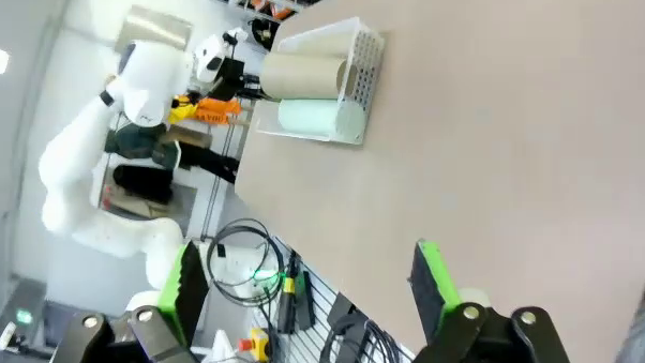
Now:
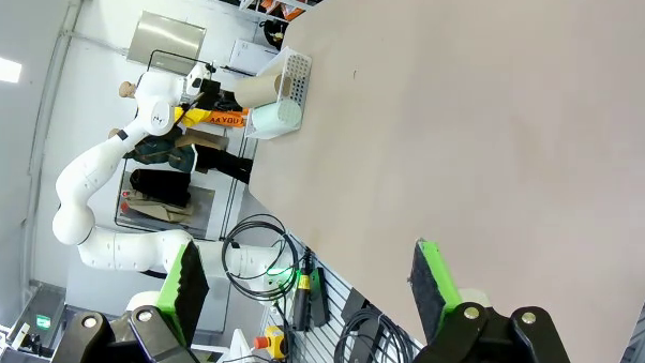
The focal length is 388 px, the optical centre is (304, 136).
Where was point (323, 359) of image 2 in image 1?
out of view
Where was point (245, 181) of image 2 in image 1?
[230, 180]
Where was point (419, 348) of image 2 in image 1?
[406, 355]
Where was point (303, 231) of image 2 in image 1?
[291, 236]
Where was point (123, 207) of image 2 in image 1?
[105, 202]
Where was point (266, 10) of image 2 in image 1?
[255, 8]
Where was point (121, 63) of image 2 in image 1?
[108, 56]
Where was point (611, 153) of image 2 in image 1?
[609, 174]
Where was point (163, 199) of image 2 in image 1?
[145, 195]
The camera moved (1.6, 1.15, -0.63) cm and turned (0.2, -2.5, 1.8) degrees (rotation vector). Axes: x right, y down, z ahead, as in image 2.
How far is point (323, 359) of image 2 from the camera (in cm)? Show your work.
Same point in image 1: out of view, so can't triangulate
Depth by eye ≈ 86.1 cm
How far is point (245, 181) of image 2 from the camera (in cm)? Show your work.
Same point in image 1: (230, 180)
Lens distortion: small
With the camera's turn undone = (230, 180) rotated by (-0.2, 2.5, -1.8) degrees = (249, 183)
Parallax in x = 249 − 245 = 4 px, too small to triangulate
Depth by eye ≈ 398.9 cm
